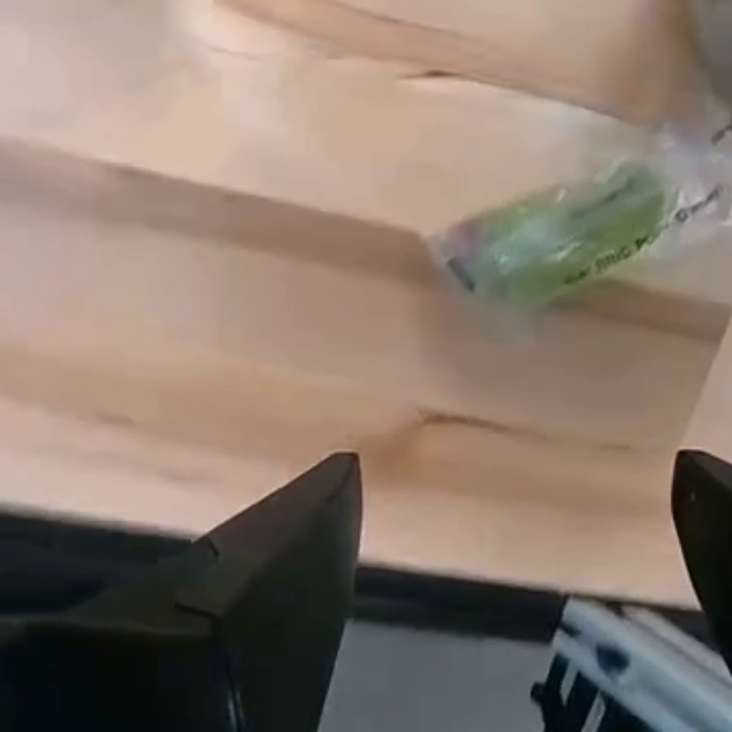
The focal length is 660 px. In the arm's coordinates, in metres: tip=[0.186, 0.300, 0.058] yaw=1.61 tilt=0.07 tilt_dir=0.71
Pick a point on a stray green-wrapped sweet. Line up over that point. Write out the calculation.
Stray green-wrapped sweet: pixel (529, 251)
Going straight down, the gripper lands at: (494, 335)
Error right in the picture ≈ 0.009 m
Error up in the picture ≈ 0.022 m
Picture right, in the arm's axes = (cos(yaw), sin(yaw)) = (cos(1.61), sin(1.61)) = (-0.039, 0.999)
Picture up, in the arm's axes = (-sin(yaw), cos(yaw)) = (-0.999, -0.039)
Move = error right × picture right + error up × picture up = 0.009 × (-0.039, 0.999) + 0.022 × (-0.999, -0.039) = (-0.022, 0.008) m
New position = tip + move = (0.186, 0.300) + (-0.022, 0.008) = (0.164, 0.308) m
Length of the move = √((-0.022)² + 0.008²) = 0.023 m
Lined up already (within 0.02 m)? 0.023 ≥ 0.02, so no
